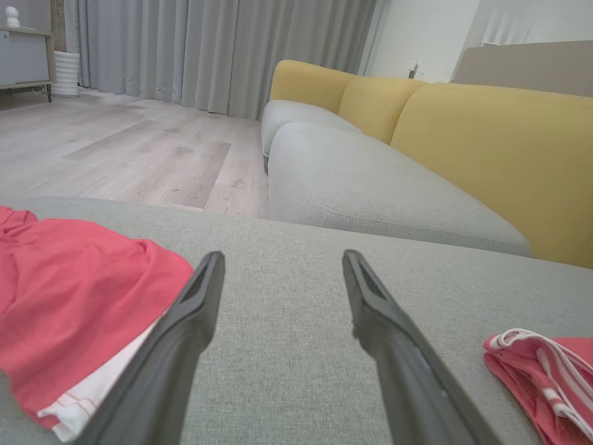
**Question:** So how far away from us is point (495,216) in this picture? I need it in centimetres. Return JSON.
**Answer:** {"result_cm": 79}

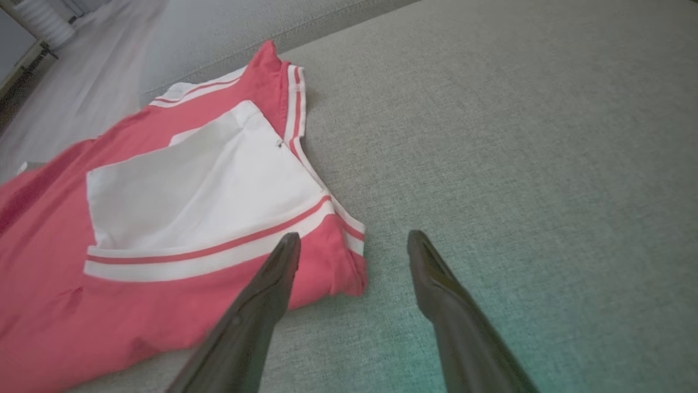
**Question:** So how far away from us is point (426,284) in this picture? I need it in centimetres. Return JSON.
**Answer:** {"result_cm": 8}

